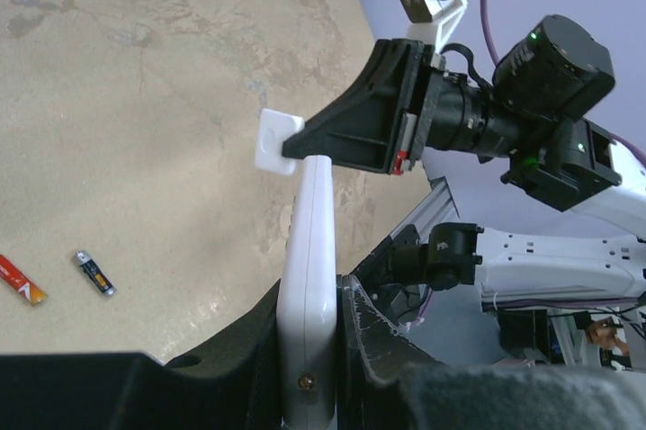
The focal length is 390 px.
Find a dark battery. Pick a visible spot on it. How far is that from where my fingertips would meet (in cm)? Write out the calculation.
Where the fingertips would meet: at (318, 281), depth ≈ 14.8 cm
Dark battery: at (88, 265), depth ≈ 30.6 cm
Ahead = object depth − fingertip depth = 30.6 − 14.8 = 15.8 cm
Right of the fingertips ≈ -19.3 cm
Down from the fingertips ≈ 1.4 cm
Total distance = √(ahead² + right² + down²) = √(15.8² + (-19.3)² + 1.4²) = 25.0 cm
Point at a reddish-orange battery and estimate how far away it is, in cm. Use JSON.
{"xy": [1, 265], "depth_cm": 26.7}
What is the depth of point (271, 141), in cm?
30.5
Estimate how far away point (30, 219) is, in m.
0.290
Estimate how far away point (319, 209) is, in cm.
14.7
